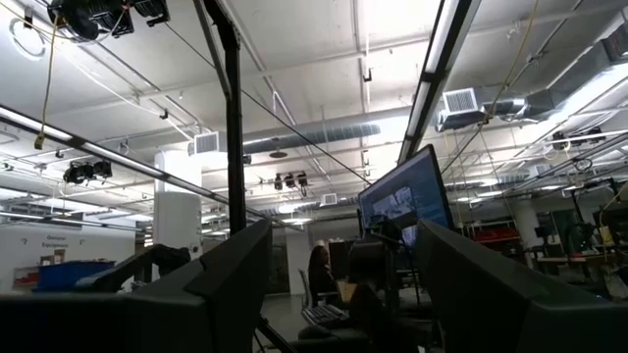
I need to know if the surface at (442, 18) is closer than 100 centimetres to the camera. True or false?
false
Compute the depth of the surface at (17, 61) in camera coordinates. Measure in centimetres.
~250.9 centimetres
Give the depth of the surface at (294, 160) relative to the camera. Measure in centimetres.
~483.8 centimetres
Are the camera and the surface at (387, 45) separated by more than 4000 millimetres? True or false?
false
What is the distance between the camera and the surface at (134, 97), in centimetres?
~315.7 centimetres
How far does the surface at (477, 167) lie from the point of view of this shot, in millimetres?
~4949 millimetres
